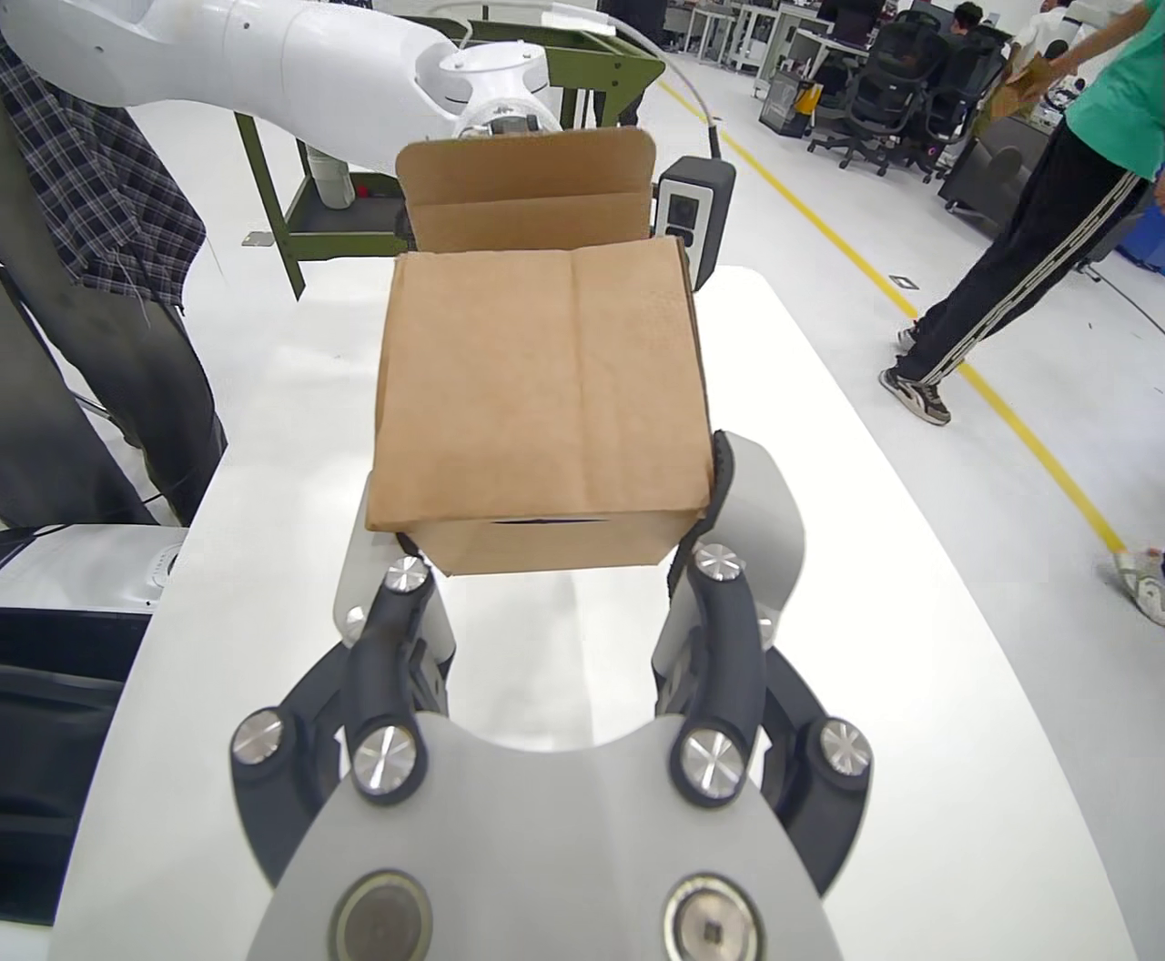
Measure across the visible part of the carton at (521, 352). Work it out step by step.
Actual span ≈ 7.5 cm
Edge pixels: (380, 361), (697, 343)
Span in pixels = sqrt((697 - 380)^2 + (361 - 343)^2) = 318 px
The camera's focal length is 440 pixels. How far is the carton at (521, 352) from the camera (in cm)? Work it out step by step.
Depth = focal length * actual span / span in pixels = 440 * 7.5 / 318 = 10.4 cm
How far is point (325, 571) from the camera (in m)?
0.305
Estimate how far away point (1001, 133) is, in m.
2.814
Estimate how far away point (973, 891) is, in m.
0.208
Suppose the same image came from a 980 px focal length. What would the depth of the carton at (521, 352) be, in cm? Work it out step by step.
Depth = focal length * actual span / span in pixels = 980 * 7.5 / 318 = 23.1 cm
